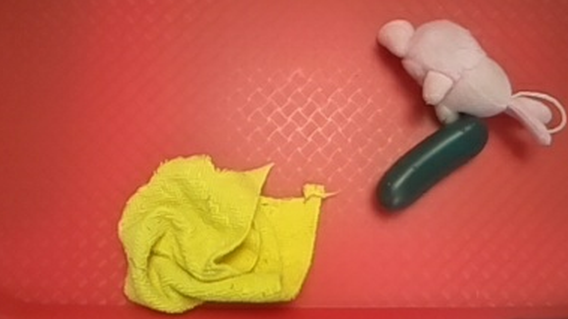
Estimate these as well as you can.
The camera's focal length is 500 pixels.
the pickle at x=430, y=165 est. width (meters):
0.024
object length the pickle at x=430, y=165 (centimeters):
7.3
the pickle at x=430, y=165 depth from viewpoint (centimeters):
26.6
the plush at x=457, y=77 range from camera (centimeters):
25.7
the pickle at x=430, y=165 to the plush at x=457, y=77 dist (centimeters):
4.8
